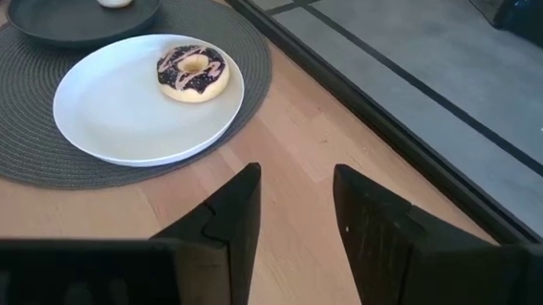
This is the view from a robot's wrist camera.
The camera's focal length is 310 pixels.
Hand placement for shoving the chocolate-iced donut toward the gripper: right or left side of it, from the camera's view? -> left
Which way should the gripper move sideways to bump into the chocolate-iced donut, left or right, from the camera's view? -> left
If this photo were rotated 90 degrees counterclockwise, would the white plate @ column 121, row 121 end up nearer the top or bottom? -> bottom
